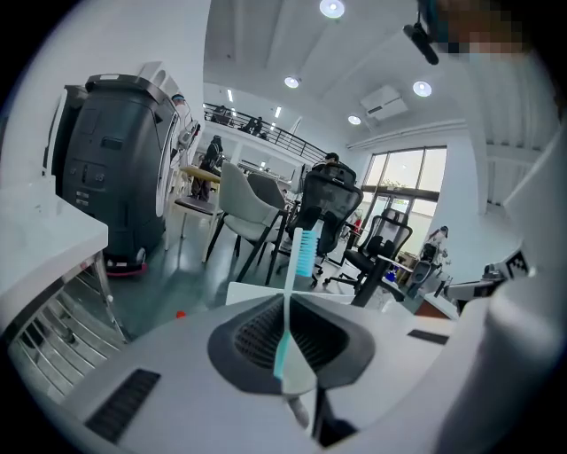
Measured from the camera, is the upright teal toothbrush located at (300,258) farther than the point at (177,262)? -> no
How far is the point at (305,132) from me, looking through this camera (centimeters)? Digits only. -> 525
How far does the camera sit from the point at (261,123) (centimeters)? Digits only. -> 488
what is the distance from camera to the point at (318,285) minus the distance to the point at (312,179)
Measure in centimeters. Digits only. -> 27
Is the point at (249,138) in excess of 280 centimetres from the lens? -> yes
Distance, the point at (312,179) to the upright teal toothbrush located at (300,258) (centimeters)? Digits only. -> 108
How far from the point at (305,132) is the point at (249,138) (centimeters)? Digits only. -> 251
